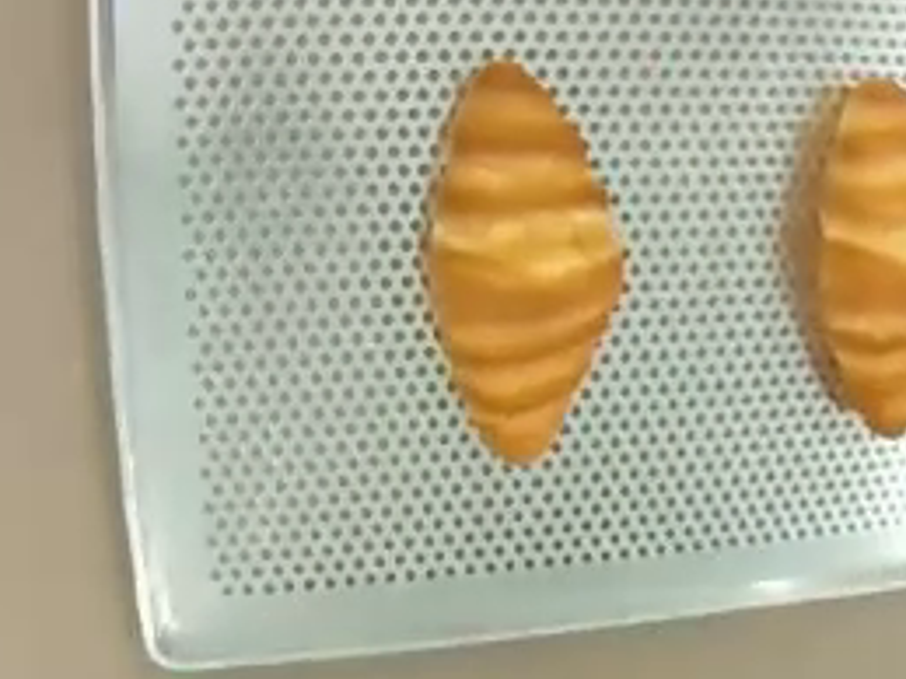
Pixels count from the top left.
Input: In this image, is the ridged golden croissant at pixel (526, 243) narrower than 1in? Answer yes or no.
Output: no
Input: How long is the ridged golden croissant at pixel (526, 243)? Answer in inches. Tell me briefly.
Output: Best guess, 5.7in.
